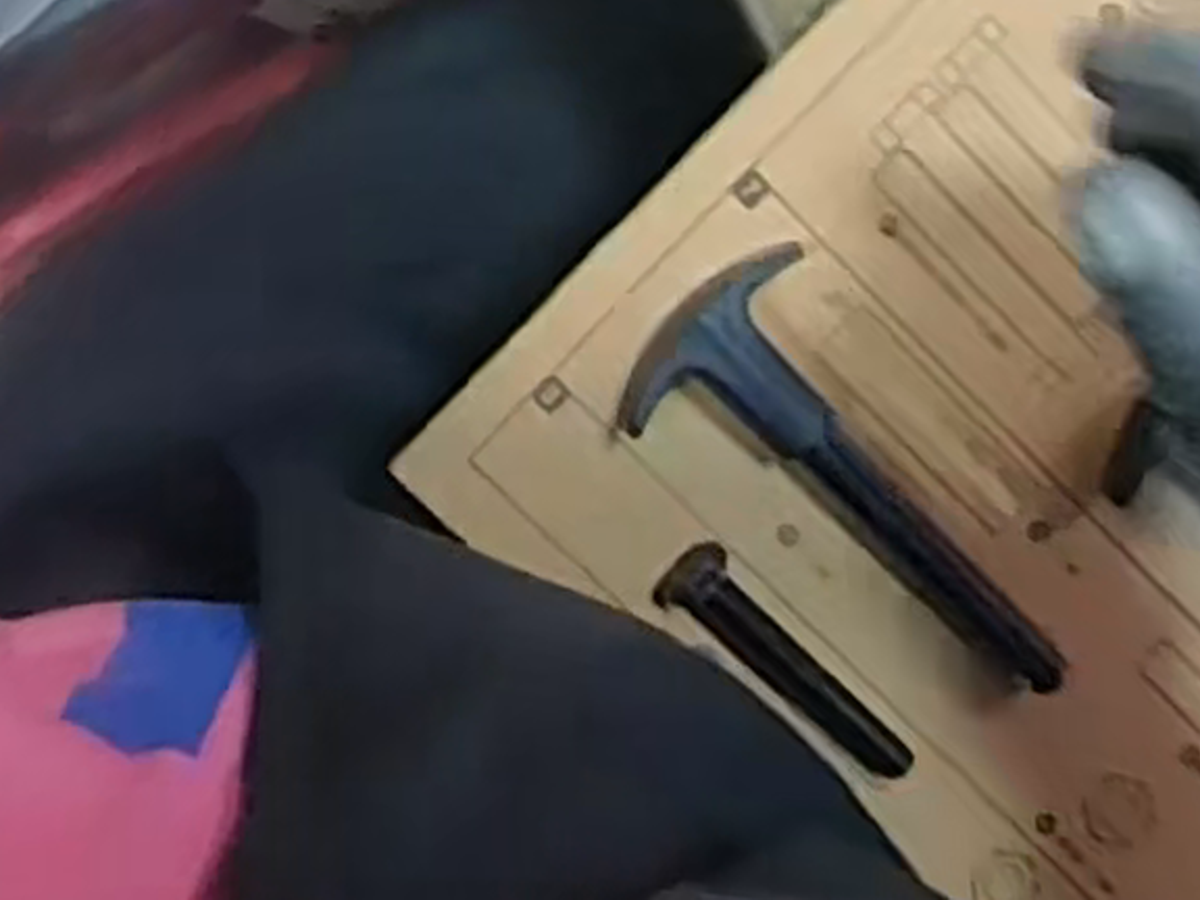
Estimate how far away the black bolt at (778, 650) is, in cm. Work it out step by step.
Edge pixels: (669, 566), (914, 760)
Physical size ≈ 7.5 cm
Size in pixels = sqrt((914 - 669)^2 + (760 - 566)^2) = 313 px
Focal length ≈ 1610 px
Distance = focal length * physical size / size in pixels = 1610 * 7.5 / 313 = 38.6 cm
